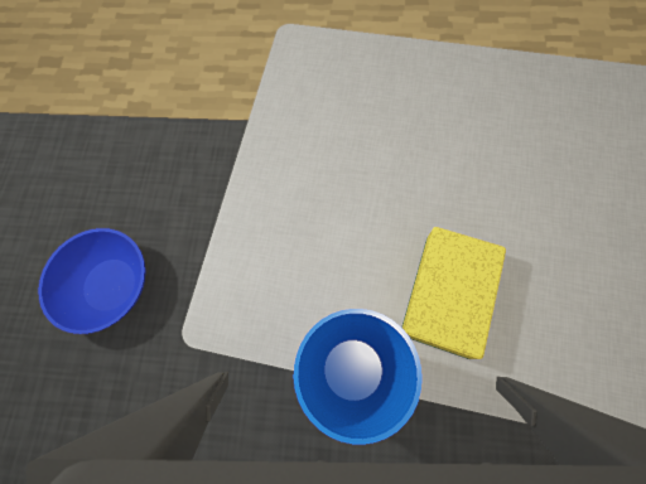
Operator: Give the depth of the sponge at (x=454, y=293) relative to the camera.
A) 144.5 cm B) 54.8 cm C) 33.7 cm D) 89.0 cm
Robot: C)
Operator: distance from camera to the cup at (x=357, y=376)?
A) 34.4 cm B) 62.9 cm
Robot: A)
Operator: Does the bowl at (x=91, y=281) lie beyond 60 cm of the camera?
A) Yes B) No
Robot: B)
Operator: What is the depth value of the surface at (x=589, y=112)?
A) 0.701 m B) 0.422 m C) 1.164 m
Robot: B)
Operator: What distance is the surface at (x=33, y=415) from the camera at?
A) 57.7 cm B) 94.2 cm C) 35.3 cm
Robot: C)
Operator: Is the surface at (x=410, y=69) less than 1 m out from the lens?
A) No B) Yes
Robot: B)
